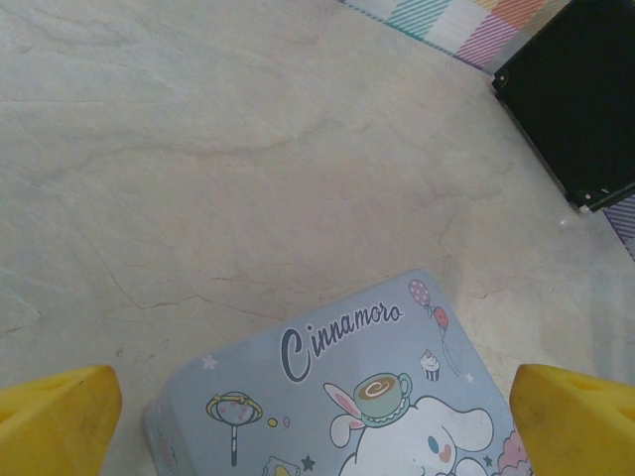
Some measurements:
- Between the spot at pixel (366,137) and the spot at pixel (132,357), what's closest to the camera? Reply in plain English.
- Looks like the spot at pixel (132,357).
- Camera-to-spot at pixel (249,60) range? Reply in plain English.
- The camera is 15.5 in from the spot at pixel (249,60).
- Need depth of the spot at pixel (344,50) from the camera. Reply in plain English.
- It's roughly 20.1 in from the lens.
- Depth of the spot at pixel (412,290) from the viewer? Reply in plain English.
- Around 9.2 in.
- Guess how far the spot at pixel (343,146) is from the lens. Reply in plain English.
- I'd say 15.8 in.
